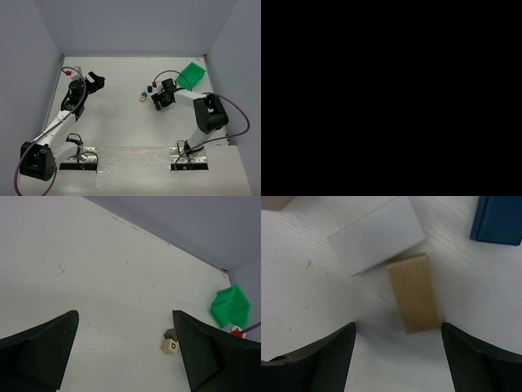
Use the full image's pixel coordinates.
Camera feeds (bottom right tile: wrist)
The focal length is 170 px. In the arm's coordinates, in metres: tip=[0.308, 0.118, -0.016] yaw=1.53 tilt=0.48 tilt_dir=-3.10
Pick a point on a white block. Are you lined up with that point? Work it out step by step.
White block: pixel (377, 241)
Spot straight below the gripper: (400, 322)
Error right in the image ≈ -0.013 m
Error up in the image ≈ 0.069 m
Image right, in the arm's axes = (cos(yaw), sin(yaw)) = (cos(1.53), sin(1.53)) = (0.041, 0.999)
Image up, in the arm's axes = (-sin(yaw), cos(yaw)) = (-0.999, 0.041)
Move = error right × image right + error up × image up = -0.013 × (0.041, 0.999) + 0.069 × (-0.999, 0.041) = (-0.069, -0.010) m
New position = tip + move = (0.308, 0.118) + (-0.069, -0.010) = (0.239, 0.108) m
Distance to move = √((-0.069)² + (-0.010)²) = 0.070 m
Lined up (within 0.02 m)? 0.070 ≥ 0.02, so no
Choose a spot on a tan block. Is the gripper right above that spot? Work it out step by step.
Tan block: pixel (414, 293)
Spot straight below the gripper: (400, 322)
Error right in the image ≈ 0.011 m
Error up in the image ≈ 0.032 m
Image right, in the arm's axes = (cos(yaw), sin(yaw)) = (cos(1.53), sin(1.53)) = (0.041, 0.999)
Image up, in the arm's axes = (-sin(yaw), cos(yaw)) = (-0.999, 0.041)
Move = error right × image right + error up × image up = 0.011 × (0.041, 0.999) + 0.032 × (-0.999, 0.041) = (-0.032, 0.012) m
New position = tip + move = (0.308, 0.118) + (-0.032, 0.012) = (0.276, 0.130) m
Distance to move = √((-0.032)² + 0.012²) = 0.034 m
Lined up (within 0.02 m)? 0.034 ≥ 0.02, so no
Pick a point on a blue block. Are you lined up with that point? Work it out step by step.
Blue block: pixel (502, 218)
Spot straight below the gripper: (400, 322)
Error right in the image ≈ 0.064 m
Error up in the image ≈ 0.082 m
Image right, in the arm's axes = (cos(yaw), sin(yaw)) = (cos(1.53), sin(1.53)) = (0.041, 0.999)
Image up, in the arm's axes = (-sin(yaw), cos(yaw)) = (-0.999, 0.041)
Move = error right × image right + error up × image up = 0.064 × (0.041, 0.999) + 0.082 × (-0.999, 0.041) = (-0.079, 0.067) m
New position = tip + move = (0.308, 0.118) + (-0.079, 0.067) = (0.229, 0.185) m
Distance to move = √((-0.079)² + 0.067²) = 0.104 m
Lined up (within 0.02 m)? 0.104 ≥ 0.02, so no
